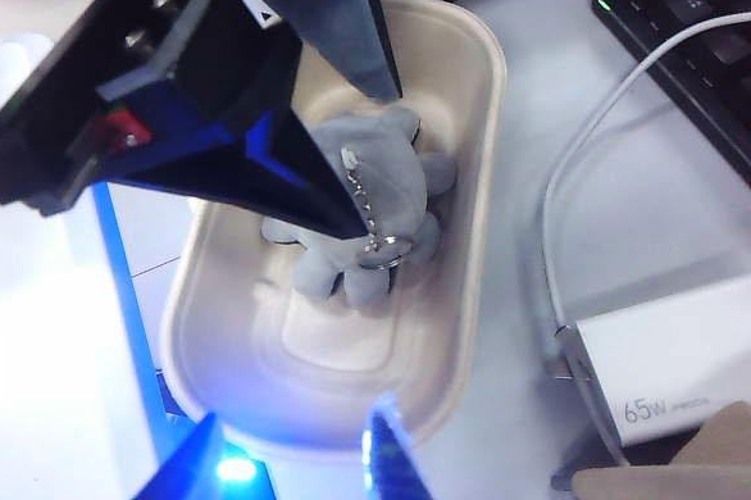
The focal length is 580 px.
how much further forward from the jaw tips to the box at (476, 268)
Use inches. 3.8 in.
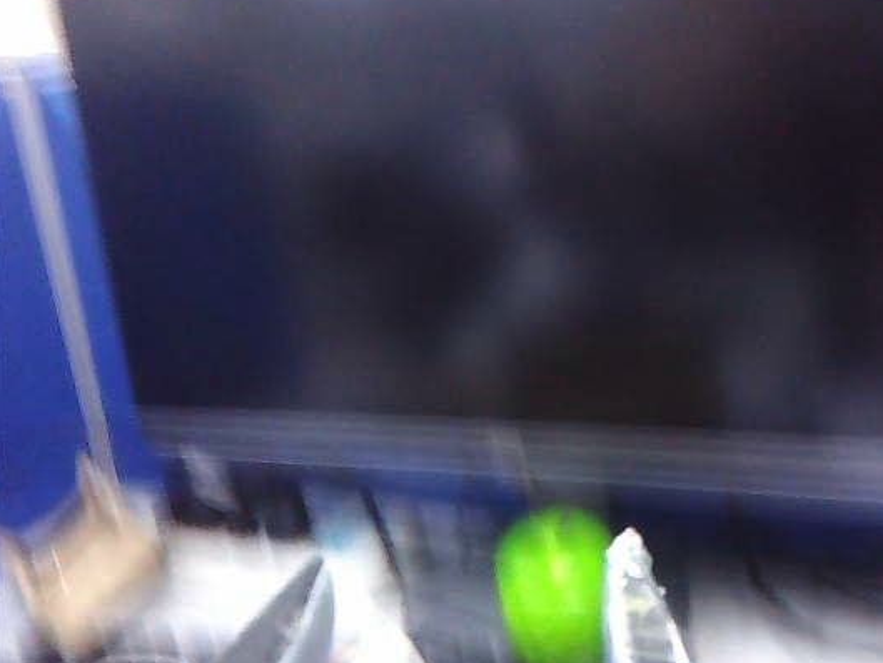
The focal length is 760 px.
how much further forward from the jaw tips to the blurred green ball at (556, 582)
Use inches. 9.1 in.
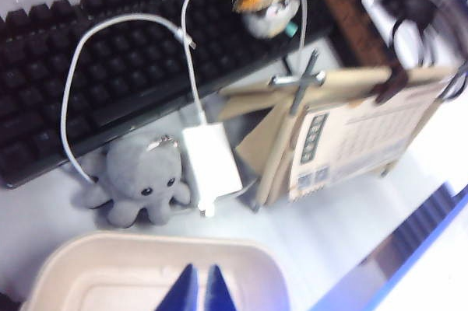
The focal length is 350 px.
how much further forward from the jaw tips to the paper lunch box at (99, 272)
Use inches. 4.8 in.
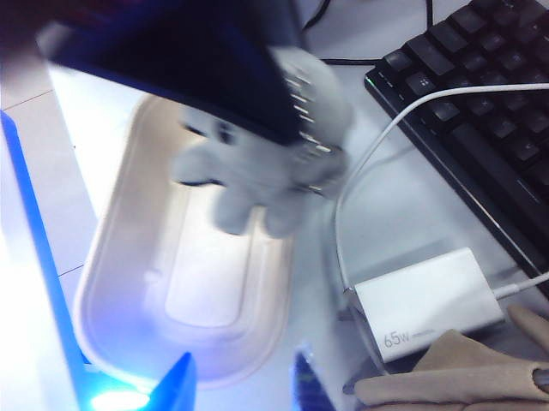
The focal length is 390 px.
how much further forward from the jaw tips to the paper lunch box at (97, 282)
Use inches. 3.9 in.
